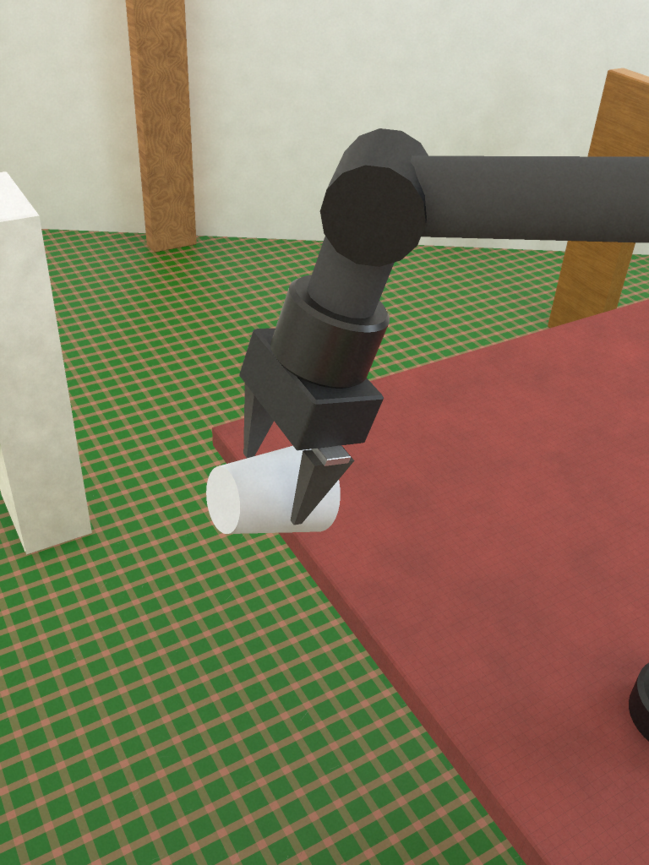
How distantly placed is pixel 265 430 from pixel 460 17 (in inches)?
114.08

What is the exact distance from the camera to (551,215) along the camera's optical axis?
1.508ft

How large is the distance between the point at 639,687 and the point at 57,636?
58.55 inches

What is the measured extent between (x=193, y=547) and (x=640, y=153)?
174.0cm

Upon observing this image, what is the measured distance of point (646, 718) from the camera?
0.67m

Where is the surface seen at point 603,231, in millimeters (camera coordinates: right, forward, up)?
(152, 460, 109)

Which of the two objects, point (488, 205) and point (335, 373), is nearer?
point (488, 205)

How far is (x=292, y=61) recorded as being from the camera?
3.15 meters

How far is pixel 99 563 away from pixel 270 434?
122.7 centimetres

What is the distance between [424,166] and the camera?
47.5cm

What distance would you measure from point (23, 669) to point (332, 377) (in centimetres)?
152.9

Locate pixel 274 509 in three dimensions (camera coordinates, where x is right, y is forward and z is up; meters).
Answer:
(-0.036, 0.599, -0.055)

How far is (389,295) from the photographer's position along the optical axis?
10.578 feet

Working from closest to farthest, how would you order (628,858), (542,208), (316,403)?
1. (542,208)
2. (316,403)
3. (628,858)

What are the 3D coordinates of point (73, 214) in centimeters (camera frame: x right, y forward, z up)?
(-104.1, 351.3, 90.1)

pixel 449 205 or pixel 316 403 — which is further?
pixel 316 403

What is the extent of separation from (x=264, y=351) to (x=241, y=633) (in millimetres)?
1449

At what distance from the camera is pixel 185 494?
2274 mm

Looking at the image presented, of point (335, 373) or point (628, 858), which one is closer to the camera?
point (335, 373)

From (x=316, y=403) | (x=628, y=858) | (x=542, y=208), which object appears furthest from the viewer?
(x=628, y=858)

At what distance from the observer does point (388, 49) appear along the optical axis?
3.12 m

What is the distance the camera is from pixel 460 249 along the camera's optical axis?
357.6 centimetres

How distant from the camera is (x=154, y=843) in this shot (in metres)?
1.53
